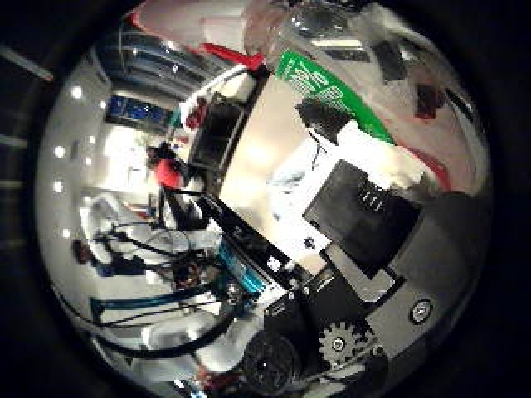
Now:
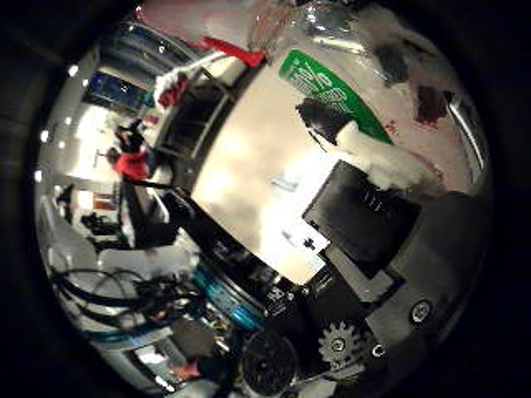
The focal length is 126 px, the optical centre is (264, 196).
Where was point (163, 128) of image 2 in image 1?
[193, 145]
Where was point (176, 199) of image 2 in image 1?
[208, 202]
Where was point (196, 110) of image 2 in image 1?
[220, 127]
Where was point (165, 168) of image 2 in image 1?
[197, 179]
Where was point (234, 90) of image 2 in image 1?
[248, 106]
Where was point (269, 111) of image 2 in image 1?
[265, 132]
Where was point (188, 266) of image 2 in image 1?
[215, 244]
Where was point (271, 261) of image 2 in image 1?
[268, 236]
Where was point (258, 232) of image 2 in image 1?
[260, 217]
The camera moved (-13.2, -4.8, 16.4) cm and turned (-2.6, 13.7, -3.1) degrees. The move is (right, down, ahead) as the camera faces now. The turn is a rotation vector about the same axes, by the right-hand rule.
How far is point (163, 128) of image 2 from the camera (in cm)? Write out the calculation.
Same point in image 1: (193, 145)
Lens distortion: too large to triangulate
Depth by eye ≈ 87.2 cm
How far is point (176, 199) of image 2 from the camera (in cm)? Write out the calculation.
Same point in image 1: (208, 202)
Lens distortion: too large to triangulate
Depth by eye ≈ 84.6 cm
